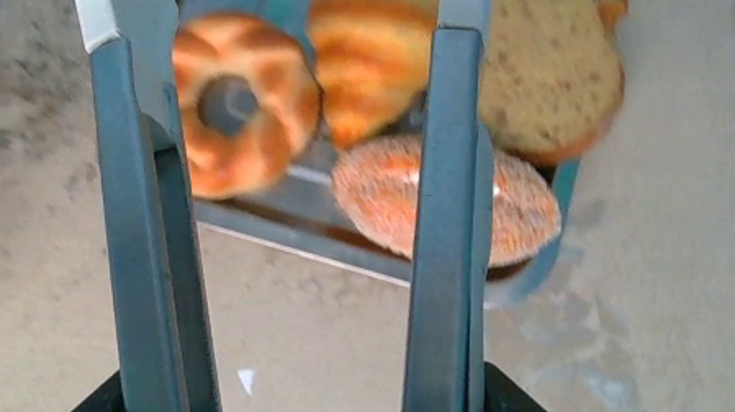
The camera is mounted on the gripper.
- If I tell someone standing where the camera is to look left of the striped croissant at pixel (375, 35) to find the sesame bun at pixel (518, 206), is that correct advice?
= no
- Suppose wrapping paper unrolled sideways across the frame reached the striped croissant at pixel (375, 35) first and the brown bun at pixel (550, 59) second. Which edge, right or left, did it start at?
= left
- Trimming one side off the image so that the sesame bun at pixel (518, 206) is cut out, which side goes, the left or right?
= right
